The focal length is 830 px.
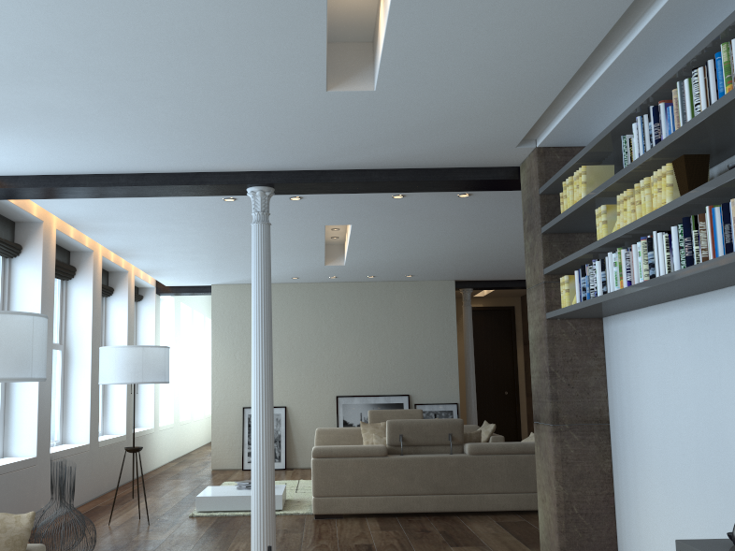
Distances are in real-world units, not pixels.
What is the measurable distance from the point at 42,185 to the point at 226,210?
6.32 ft

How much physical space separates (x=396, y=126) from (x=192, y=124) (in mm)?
1346

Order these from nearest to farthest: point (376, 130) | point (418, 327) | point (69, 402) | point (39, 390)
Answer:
point (376, 130) < point (39, 390) < point (69, 402) < point (418, 327)

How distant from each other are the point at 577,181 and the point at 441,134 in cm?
100

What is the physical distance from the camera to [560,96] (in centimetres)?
523

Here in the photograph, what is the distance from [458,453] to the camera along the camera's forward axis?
8.60m

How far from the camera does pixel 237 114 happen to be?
16.9ft

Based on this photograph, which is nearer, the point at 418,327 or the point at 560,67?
the point at 560,67

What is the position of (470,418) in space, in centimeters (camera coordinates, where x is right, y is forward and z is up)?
(171, 1393, -238)

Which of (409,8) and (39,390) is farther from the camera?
(39,390)

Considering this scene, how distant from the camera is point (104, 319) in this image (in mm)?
11712

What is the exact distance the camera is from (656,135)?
4.08m

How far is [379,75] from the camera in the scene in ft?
15.0

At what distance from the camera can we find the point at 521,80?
15.6 ft

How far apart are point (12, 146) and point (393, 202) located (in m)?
3.47

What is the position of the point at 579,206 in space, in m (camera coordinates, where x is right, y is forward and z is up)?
(1.29, 5.15, 0.42)

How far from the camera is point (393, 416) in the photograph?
11972mm

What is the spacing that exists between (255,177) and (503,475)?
3982 millimetres

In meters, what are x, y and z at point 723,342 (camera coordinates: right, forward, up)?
(1.76, 4.21, -0.33)

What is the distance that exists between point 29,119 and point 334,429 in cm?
764

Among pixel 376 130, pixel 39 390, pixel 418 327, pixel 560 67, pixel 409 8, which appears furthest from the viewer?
pixel 418 327

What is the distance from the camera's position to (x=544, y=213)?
605 centimetres

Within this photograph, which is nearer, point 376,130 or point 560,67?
point 560,67
